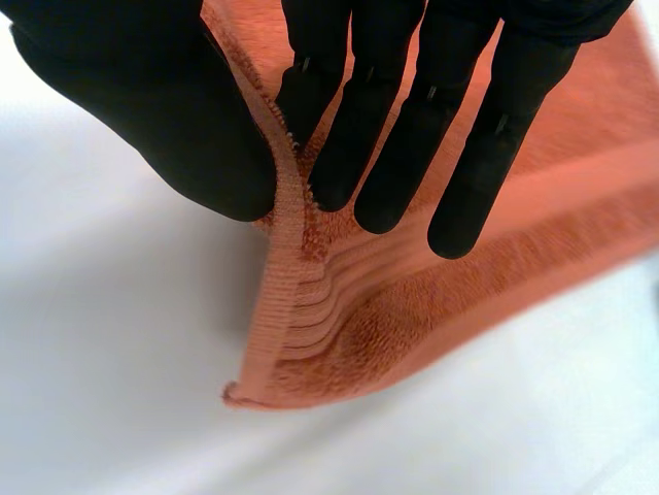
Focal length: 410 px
<question>Looking at this photo, what's the depth of the point at (39, 251)?</question>
<answer>15.5 cm</answer>
<question>Need depth of the point at (474, 198) from the camera.</question>
<answer>11.8 cm</answer>
<question>Tell me the distance between the point at (37, 243) and the point at (480, 377).</question>
<answer>21.1 cm</answer>
<question>Tell me the distance between the camera and the point at (480, 377).</question>
<answer>21.0 cm</answer>
<question>Measure the straight-line distance from the point at (39, 251) to the point at (70, 315).</question>
<answer>2.7 cm</answer>
